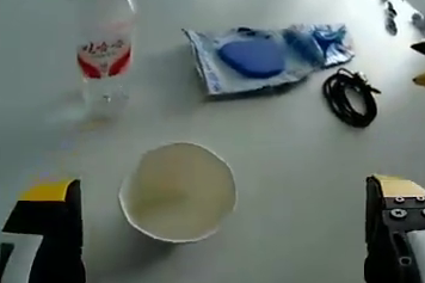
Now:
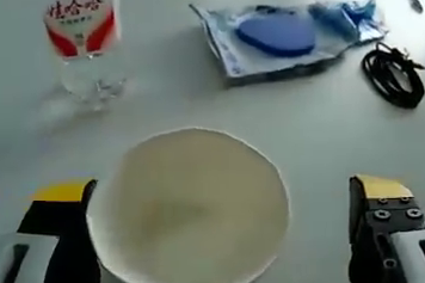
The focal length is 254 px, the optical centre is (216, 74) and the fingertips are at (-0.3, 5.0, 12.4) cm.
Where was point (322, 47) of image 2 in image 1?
[290, 70]
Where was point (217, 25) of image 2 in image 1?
[203, 46]
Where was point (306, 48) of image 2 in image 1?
[275, 71]
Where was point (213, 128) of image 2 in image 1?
[194, 142]
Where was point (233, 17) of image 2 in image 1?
[217, 39]
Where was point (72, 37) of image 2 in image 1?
[97, 66]
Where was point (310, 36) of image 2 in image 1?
[281, 60]
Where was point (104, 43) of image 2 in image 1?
[121, 71]
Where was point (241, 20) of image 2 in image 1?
[224, 42]
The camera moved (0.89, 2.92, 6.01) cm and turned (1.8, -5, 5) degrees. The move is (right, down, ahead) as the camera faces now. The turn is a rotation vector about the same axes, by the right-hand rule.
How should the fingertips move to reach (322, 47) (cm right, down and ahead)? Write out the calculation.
Match in image 1: (290, 70)
Lens distortion: too large to triangulate
Estimated depth ≈ 29.5 cm
Right of the camera ≈ 13.1 cm
Down from the camera ≈ -3.4 cm
From the fingertips = (right, down, depth) − fingertips = (13.1, -3.4, 29.5) − (-0.3, 5.0, 12.4) = (13.4, -8.4, 17.1) cm
Is that point where the fingertips would close? no
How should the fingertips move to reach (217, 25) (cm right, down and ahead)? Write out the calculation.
Match in image 1: (203, 46)
Lens distortion: small
Without the rotation = (203, 46) rotated by (-1.8, 5, -5) degrees = (223, 54)
Parallax in y = 54 − 25 = 29 px
Pixels from centre = 54 − 74 = -20 px
Depth = (focal length × move down − pixels from centre × move ahead) ÷ parallax = (254 × 2.92 − (-20) × 6.01) ÷ 29 = (741.68 − (-120.2)) ÷ 29 = 861.88 ÷ 29 = 29.7 cm
Right of the camera = (x − centre x) × depth ÷ focal length = (217 − 216) × 29.7 ÷ 254 = 0.1 cm
Down from the camera = (y − centre y) × depth ÷ focal length = (25 − 74) × 29.7 ÷ 254 = -5.7 cm
From the fingertips = (right, down, depth) − fingertips = (0.1, -5.7, 29.7) − (-0.3, 5.0, 12.4) = (0.4, -10.7, 17.3) cm
Is that point where the fingertips would close? no
